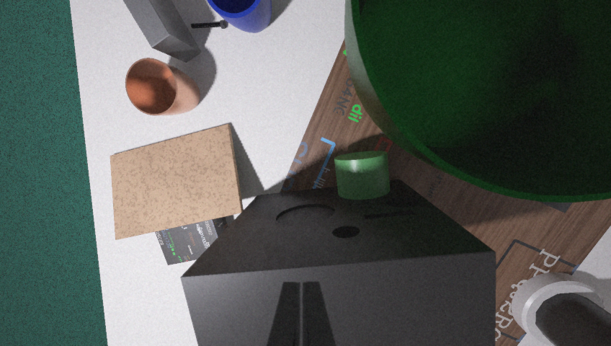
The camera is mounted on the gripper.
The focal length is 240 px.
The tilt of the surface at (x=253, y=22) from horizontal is 86 deg.
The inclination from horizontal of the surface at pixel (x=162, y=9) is 90 deg.
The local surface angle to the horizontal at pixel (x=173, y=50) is 90 deg.
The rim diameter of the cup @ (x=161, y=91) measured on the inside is 0.05 meters.
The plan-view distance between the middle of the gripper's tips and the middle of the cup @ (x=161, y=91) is 0.19 meters.
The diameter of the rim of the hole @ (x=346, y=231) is 0.02 meters.
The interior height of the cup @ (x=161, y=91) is 0.05 meters.
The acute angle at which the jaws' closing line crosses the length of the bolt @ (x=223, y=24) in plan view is 1 deg.
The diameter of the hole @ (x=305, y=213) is 0.05 meters.
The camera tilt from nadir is 12 deg.
